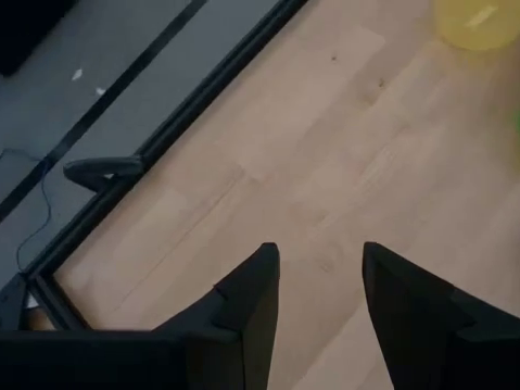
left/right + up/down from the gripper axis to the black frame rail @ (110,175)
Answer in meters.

left 0.239 m, down 0.065 m

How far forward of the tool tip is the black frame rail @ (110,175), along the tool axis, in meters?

0.322 m

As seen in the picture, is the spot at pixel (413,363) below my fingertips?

yes

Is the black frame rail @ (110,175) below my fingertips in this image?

no

